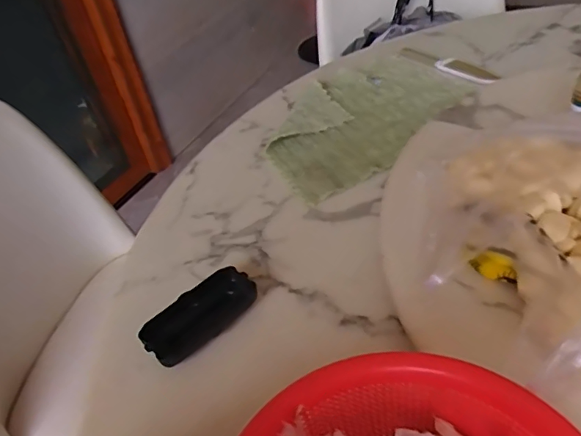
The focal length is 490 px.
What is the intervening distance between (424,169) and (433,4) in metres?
0.828

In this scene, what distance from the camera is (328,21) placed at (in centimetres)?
111.7

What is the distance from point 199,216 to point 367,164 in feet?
0.727

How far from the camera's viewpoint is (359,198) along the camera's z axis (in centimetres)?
58.1

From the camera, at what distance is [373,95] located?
2.478ft

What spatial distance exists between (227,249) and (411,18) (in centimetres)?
85.1

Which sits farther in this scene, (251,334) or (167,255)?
(167,255)

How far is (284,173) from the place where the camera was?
2.096 feet

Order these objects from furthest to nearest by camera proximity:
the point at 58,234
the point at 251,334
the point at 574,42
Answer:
the point at 58,234 > the point at 574,42 > the point at 251,334

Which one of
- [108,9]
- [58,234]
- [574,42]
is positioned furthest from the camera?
[108,9]

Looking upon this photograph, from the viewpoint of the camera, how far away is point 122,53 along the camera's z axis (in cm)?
179.4

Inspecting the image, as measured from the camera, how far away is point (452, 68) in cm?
79.1

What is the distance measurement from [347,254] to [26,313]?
34.86 inches

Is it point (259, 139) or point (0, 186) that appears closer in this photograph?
point (259, 139)

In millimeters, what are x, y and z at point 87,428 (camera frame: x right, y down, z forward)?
(-181, 188, 438)

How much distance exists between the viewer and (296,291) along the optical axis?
493 millimetres

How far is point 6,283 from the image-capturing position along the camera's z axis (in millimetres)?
1003

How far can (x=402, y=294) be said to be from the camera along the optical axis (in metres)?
0.441

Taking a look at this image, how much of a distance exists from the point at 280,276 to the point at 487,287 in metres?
0.209

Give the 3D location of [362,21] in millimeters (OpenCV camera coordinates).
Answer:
(166, -454, 1135)

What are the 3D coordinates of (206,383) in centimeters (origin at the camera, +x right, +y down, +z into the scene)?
(-7.4, 14.6, 43.4)

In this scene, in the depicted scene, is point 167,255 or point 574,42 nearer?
point 167,255

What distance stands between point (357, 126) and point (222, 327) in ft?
1.167
